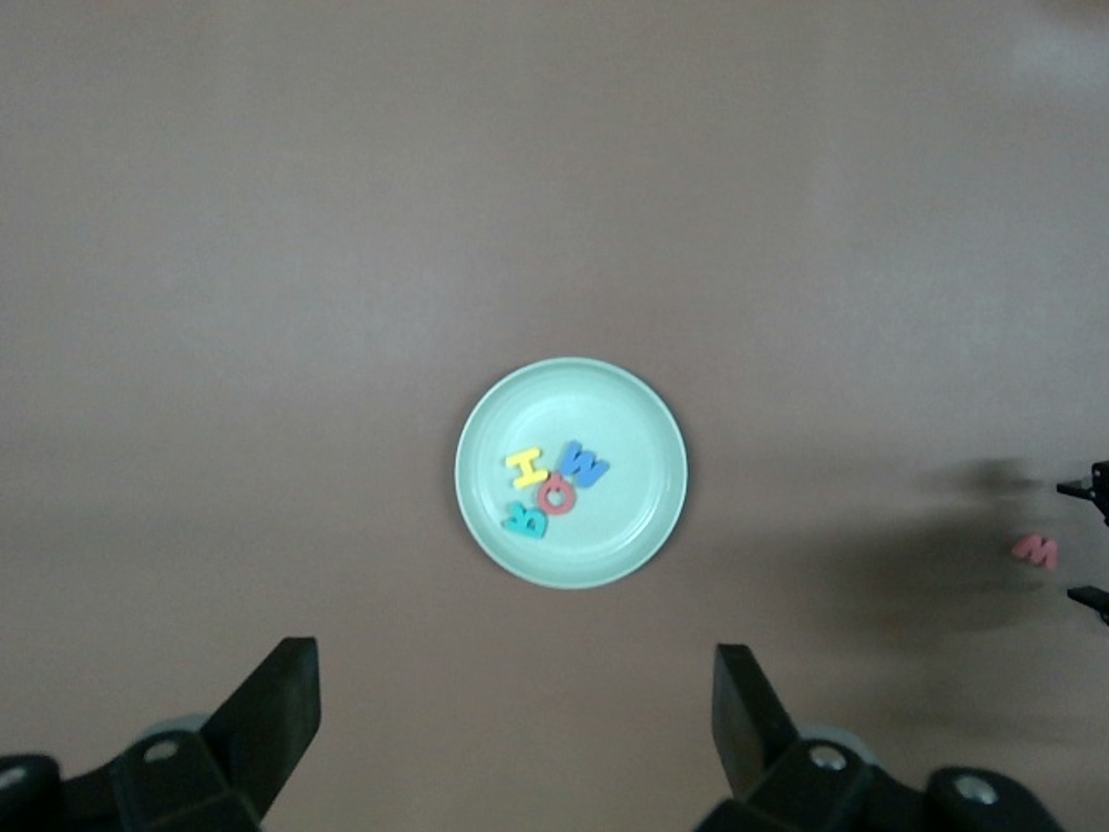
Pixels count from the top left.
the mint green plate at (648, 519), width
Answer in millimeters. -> Best guess: 200 millimeters.
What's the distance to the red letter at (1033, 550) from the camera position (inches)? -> Somewhere near 23.1 inches.
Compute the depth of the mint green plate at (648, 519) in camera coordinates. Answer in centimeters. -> About 59.0 centimeters from the camera.
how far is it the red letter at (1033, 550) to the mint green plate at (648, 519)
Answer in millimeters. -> The distance is about 340 millimeters.
